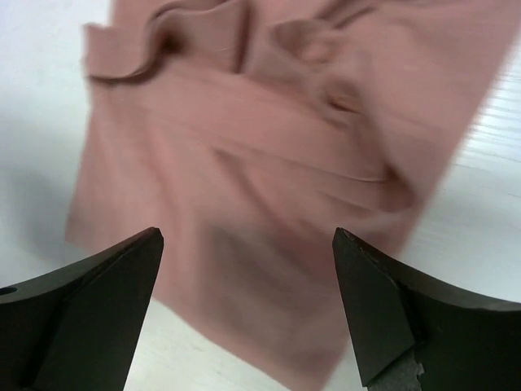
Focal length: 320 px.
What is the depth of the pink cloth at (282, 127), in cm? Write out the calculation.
Actual size ≈ 23.7 cm
Edge pixels: (103, 28), (423, 205)
Size in the image = √((423 - 103)² + (205 - 28)²) = 366 px
Depth = focal length × actual size / size in the image = 320 × 23.7 / 366 = 20.7 cm
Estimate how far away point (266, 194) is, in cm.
20.4
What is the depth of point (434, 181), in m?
0.173
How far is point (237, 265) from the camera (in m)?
0.219
